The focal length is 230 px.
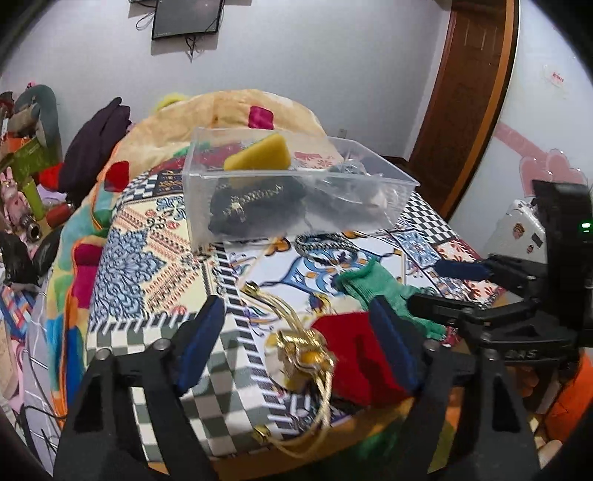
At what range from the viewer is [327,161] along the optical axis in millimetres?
364

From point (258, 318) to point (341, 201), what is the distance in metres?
0.137

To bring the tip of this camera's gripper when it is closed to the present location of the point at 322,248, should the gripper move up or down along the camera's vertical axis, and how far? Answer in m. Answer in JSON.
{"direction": "up", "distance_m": 0.025}

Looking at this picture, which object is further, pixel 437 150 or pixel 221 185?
pixel 437 150

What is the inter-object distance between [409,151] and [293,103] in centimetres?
183.5

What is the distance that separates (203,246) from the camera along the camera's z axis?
202mm

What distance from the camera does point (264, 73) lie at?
3.900 feet

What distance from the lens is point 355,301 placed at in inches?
7.13

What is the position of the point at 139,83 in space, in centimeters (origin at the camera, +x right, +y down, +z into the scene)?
(-96.6, -95.5, 89.3)

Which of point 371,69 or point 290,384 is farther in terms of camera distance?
point 371,69

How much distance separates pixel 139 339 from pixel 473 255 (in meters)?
0.461

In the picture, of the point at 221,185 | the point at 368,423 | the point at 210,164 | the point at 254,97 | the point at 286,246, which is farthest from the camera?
the point at 254,97

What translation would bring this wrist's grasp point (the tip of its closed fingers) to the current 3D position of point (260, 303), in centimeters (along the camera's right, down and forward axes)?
(-2.9, 1.8, 4.7)

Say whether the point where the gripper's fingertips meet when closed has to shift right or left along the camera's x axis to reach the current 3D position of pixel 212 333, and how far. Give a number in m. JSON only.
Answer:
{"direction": "left", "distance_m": 0.037}

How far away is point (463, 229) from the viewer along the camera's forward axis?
3.638ft

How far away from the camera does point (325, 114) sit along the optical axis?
1.563 m

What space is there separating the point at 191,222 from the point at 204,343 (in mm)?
124

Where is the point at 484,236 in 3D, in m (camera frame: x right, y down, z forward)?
(1.042, -0.014, 0.952)

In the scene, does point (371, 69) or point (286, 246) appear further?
point (371, 69)

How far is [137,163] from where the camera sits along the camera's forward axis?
0.460 metres

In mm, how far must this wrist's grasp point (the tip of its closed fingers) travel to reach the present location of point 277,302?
54

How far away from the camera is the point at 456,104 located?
1.367 metres

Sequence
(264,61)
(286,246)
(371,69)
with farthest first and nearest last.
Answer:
(371,69), (264,61), (286,246)

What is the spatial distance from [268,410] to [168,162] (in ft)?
1.364

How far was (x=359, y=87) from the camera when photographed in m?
1.460

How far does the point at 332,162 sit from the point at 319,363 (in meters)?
0.331

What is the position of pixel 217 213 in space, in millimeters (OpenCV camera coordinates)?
(-67, -21, 183)
